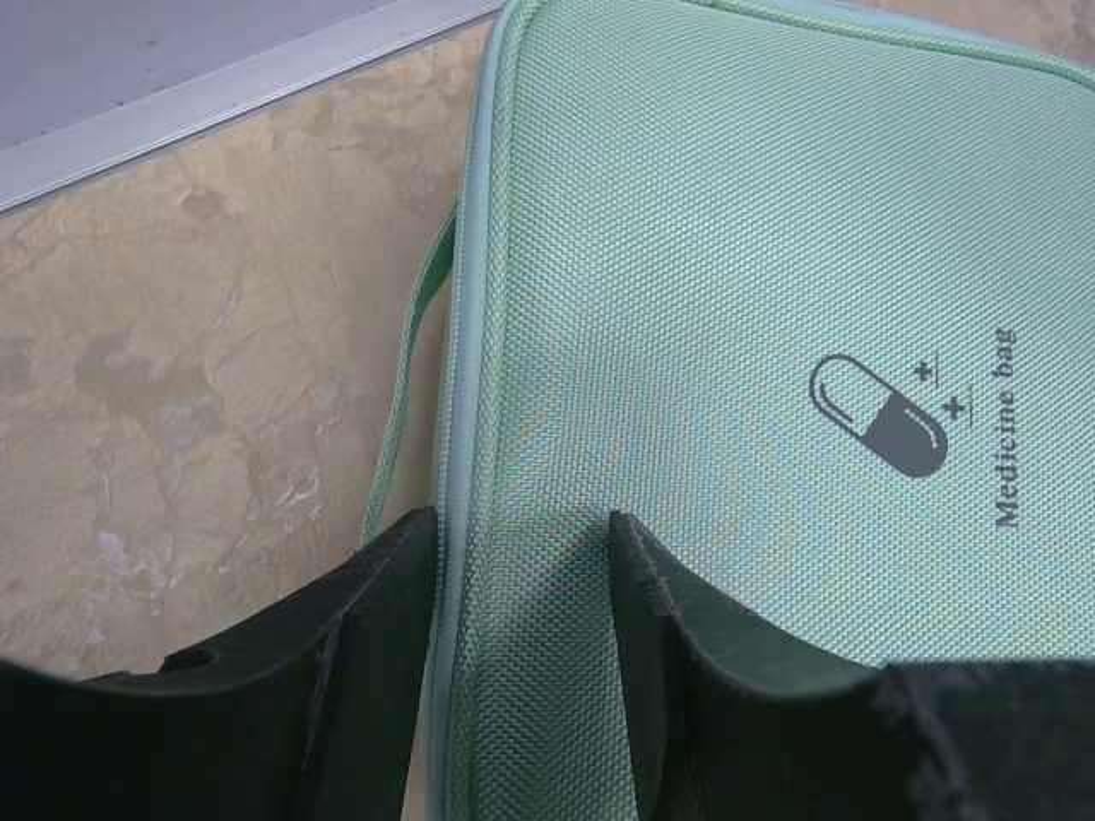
The little pill logo — depth? I need it in mm.
Answer: ~167 mm
Give an estimate of the overall length of the little pill logo. I need it in mm.
Answer: ~40 mm
